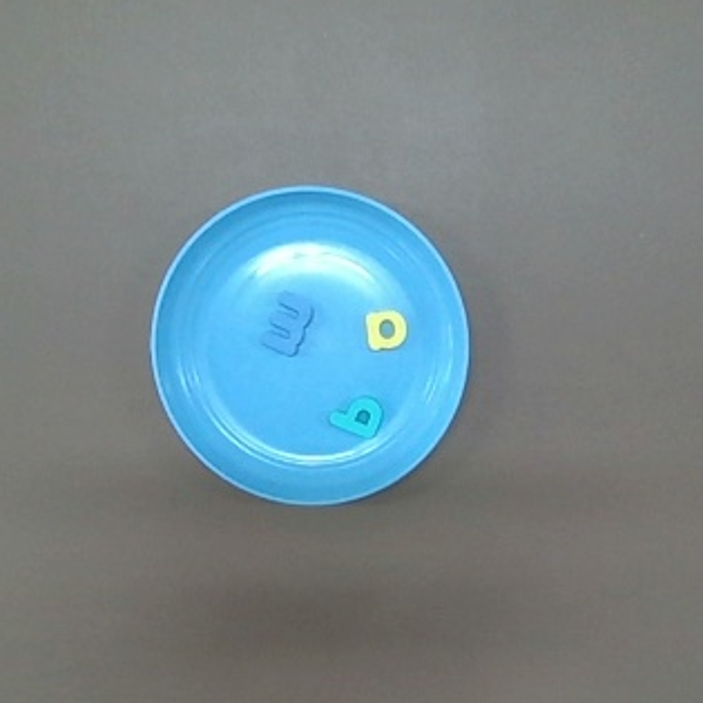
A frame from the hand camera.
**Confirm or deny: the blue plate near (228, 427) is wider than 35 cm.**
Nope

